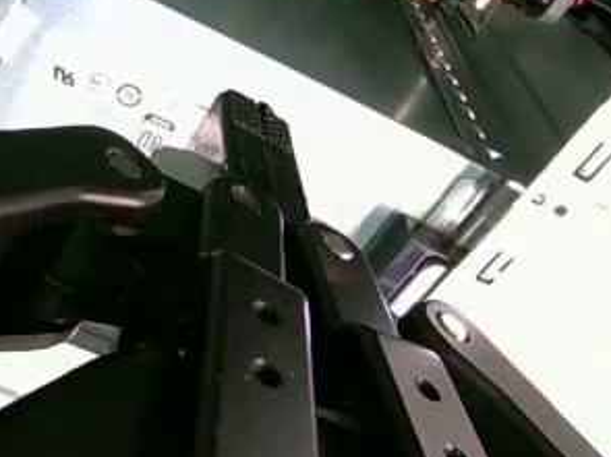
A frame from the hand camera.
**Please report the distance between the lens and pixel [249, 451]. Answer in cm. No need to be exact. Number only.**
7

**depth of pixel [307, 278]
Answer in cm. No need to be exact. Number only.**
12

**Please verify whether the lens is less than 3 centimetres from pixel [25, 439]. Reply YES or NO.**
NO

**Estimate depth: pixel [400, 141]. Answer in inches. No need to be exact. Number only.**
9

